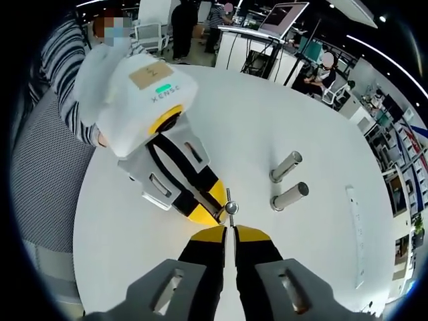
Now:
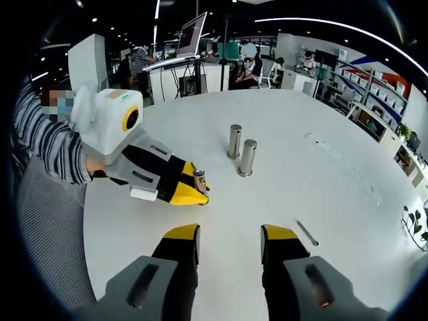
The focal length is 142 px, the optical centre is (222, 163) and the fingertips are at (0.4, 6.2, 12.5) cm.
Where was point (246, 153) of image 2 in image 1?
[293, 194]
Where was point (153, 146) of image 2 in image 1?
[188, 145]
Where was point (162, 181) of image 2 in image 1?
[181, 198]
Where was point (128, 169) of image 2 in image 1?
[146, 171]
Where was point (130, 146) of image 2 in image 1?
[159, 137]
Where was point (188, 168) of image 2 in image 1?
[218, 190]
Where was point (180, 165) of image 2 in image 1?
[210, 181]
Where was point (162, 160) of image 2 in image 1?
[191, 169]
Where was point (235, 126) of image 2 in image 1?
[296, 155]
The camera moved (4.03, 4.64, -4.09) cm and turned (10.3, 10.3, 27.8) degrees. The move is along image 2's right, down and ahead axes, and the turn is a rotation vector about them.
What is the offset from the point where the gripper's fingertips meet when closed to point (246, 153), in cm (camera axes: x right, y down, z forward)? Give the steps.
Same point in image 1: (293, 194)
Lens distortion: noticeable, but triangulation still works here
Corrected for the turn = (293, 194) rotated by (-10.3, -10.3, -27.8) degrees = (278, 187)
Shift in y = 187 - 153 = 34 px
Pixels from centre = 187 - 163 = 24 px
Depth = (focal length * move down - pixels from centre * move ahead) / shift = (142 * 4.64 - 24 * (-4.09)) / 34 = (658.88 - (-98.16)) / 34 = 757.04 / 34 = 22.3 cm
Right of the camera = (x - centre x) * depth / focal length = (246 - 222) * 22.3 / 142 = 3.8 cm
Down from the camera = (y - centre y) * depth / focal length = (153 - 163) * 22.3 / 142 = -1.6 cm
Offset = (right, down, depth) - fingertips = (3.8, -1.6, 22.3) - (0.4, 6.2, 12.5) = (3.4, -7.8, 9.8) cm
If I closed now, would that point be between the fingertips? no
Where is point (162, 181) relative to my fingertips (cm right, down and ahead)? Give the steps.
Same point in image 1: (181, 198)
Lens distortion: small
Corrected for the turn = (181, 198) rotated by (-10.3, -10.3, -27.8) degrees = (180, 253)
Shift in y = 253 - 181 = 72 px
Pixels from centre = 253 - 163 = 90 px
Depth = (focal length * move down - pixels from centre * move ahead) / shift = (142 * 4.64 - 90 * (-4.09)) / 72 = (658.88 - (-368.1)) / 72 = 1026.98 / 72 = 14.3 cm
Right of the camera: about -6.5 cm
Down from the camera: about 1.9 cm
Offset = (right, down, depth) - fingertips = (-6.5, 1.9, 14.3) - (0.4, 6.2, 12.5) = (-6.9, -4.3, 1.8) cm
If I closed now, would that point be between the fingertips? no
